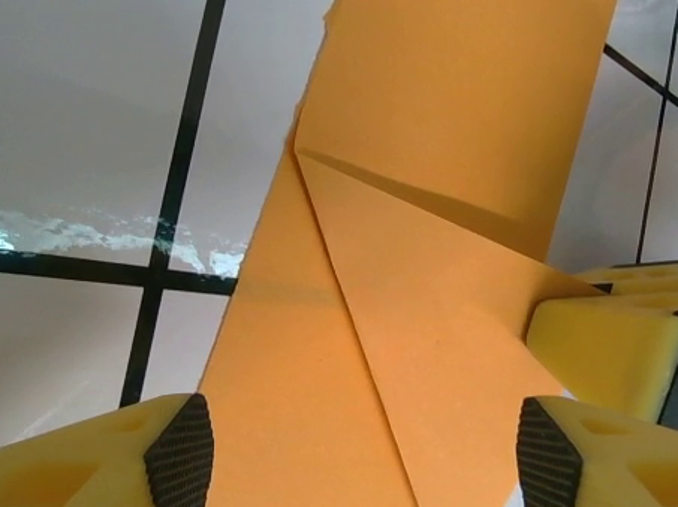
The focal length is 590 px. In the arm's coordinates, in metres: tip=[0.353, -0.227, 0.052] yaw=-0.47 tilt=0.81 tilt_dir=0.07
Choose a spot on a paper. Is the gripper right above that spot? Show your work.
Paper: at (362, 474)
Where the gripper would land: (230, 356)
Offset right in the picture ≈ 0.037 m
Offset up in the picture ≈ -0.040 m
Picture right, in the arm's axes = (cos(yaw), sin(yaw)) = (cos(-0.47), sin(-0.47)) = (0.892, -0.453)
Picture up, in the arm's axes = (-sin(yaw), cos(yaw)) = (0.453, 0.892)
Move = offset right · picture right + offset up · picture up = 0.037 · (0.892, -0.453) + (-0.040) · (0.453, 0.892) = (0.015, -0.052) m
Goal = tip + move = (0.353, -0.227) + (0.015, -0.052) = (0.368, -0.279) m
Distance to move = √(0.015² + (-0.052)²) = 0.054 m
Lined up (within 0.02 m)? 0.054 ≥ 0.02, so no
